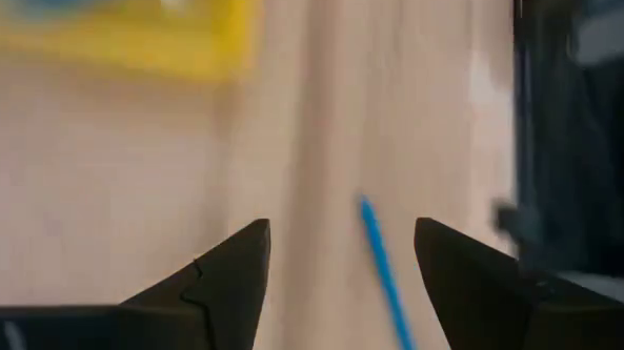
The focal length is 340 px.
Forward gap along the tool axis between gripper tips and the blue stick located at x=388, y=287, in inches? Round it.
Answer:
4
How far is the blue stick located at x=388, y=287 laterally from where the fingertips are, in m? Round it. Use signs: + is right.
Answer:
0.04
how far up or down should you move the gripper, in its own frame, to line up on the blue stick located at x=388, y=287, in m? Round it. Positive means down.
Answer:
0.10
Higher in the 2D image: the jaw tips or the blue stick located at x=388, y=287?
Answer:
the jaw tips
